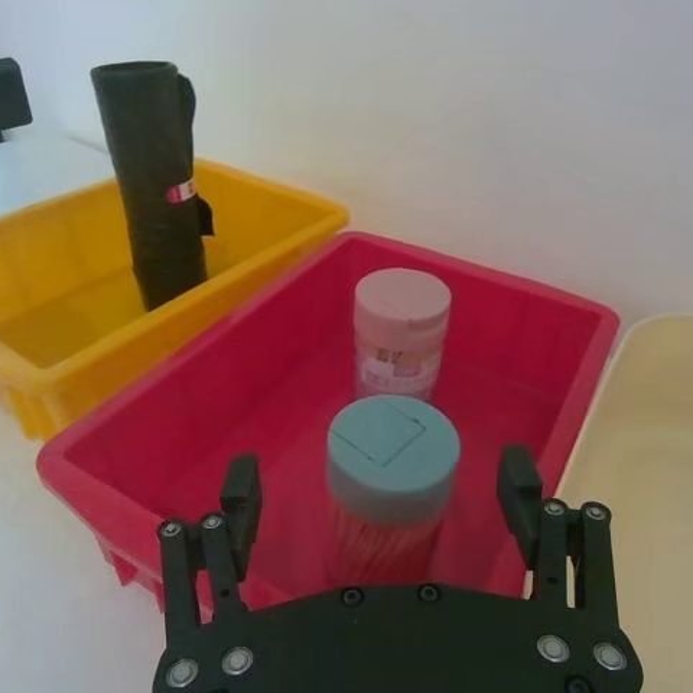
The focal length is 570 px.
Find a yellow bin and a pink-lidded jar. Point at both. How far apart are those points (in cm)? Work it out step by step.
Yellow bin: at (25, 303), depth ≈ 38.6 cm
Pink-lidded jar: at (403, 303), depth ≈ 28.2 cm
Difference in the image plane ≈ 25.1 cm
Depth difference = 38.6 − 28.2 = 10.4 cm
Distance = √(difference in the image plane² + depth difference²) = √(25.1² + 10.4²) = 27.2 cm
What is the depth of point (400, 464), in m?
0.199
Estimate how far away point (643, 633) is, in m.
0.241
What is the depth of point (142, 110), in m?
0.310
